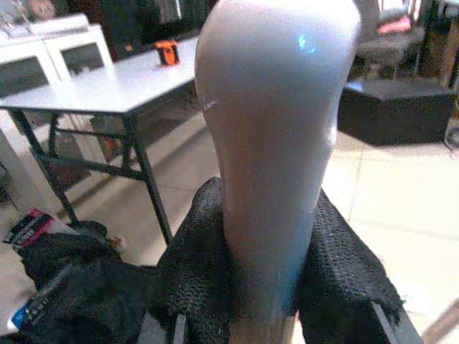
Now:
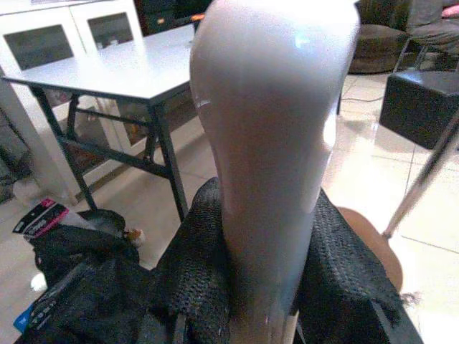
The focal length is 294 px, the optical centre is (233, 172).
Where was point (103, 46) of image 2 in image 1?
[76, 72]
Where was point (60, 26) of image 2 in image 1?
[35, 57]
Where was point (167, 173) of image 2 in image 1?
[143, 175]
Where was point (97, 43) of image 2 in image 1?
[70, 70]
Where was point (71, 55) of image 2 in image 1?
[46, 82]
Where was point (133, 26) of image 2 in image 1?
[103, 53]
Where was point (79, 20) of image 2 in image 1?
[53, 51]
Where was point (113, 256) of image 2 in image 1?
[99, 258]
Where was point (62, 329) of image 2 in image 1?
[55, 320]
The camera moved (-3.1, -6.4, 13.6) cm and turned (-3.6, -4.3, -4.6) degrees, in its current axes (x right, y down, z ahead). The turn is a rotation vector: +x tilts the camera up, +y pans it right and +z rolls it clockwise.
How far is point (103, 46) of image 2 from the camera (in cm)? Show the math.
Same point in image 1: (76, 72)
Lens distortion: small
Corrected for the turn = (76, 72) rotated by (3.6, 4.3, 4.6) degrees = (109, 44)
Parallax in x = 109 − 103 = 6 px, too small to triangulate
Depth by eye ≈ 138.5 cm
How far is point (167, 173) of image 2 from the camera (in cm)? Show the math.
Same point in image 1: (143, 175)
Lens distortion: small
Corrected for the turn = (143, 175) rotated by (3.6, 4.3, 4.6) degrees = (167, 150)
Parallax in y = 150 − 173 = -23 px
Pixels from centre = 150 − 172 = -22 px
Depth = (focal length × move down − pixels from centre × move ahead) / parallax = (294 × (-6.4) − (-22) × 13.6) / (-23) = (-1881.6 − (-299.2)) / (-23) = -1582.4 / (-23) = 68.8 cm
